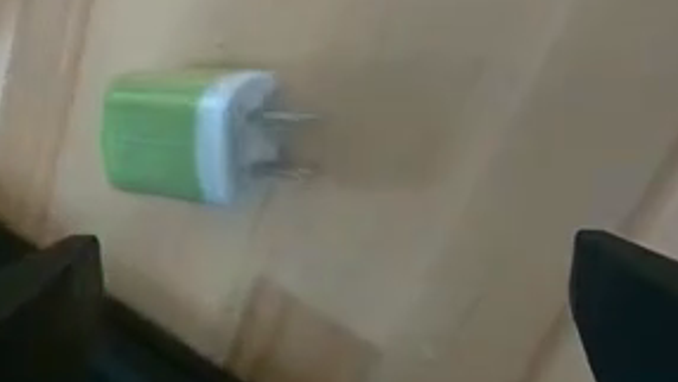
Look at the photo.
* **the spot at pixel <567, 202> camera depth:** 170 mm
* **the spot at pixel <150, 32> camera range:** 191 mm
* **the spot at pixel <174, 259> depth from viewpoint:** 214 mm
* **range to the spot at pixel <643, 323>:** 93 mm
* **the spot at pixel <480, 274> minus the spot at pixel <629, 314> depth:** 86 mm
* **Distance (the spot at pixel <567, 202>, the spot at pixel <636, 281>):** 78 mm
* **the spot at pixel <636, 281> depth from viewpoint:** 94 mm
